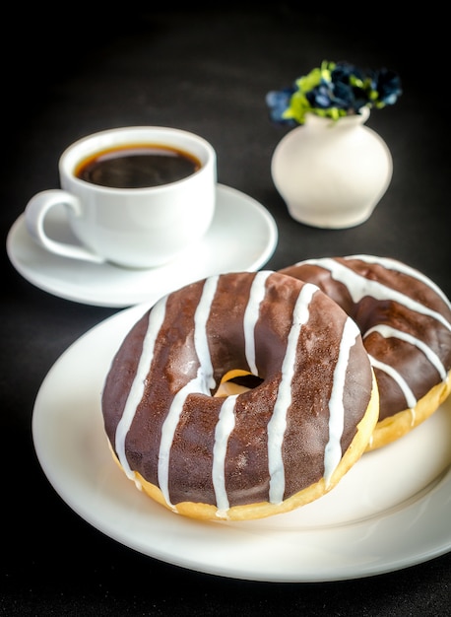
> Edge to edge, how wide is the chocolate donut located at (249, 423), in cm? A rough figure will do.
Something like 9 centimetres.
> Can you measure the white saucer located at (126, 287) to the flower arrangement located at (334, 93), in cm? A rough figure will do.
Estimated: 15 centimetres.
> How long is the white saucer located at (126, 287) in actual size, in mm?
131 millimetres, roughly.
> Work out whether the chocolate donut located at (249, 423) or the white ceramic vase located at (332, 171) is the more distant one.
The white ceramic vase is further.
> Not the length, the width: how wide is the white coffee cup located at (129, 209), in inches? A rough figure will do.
3 inches wide.
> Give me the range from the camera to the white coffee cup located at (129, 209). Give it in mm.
610 millimetres from the camera.
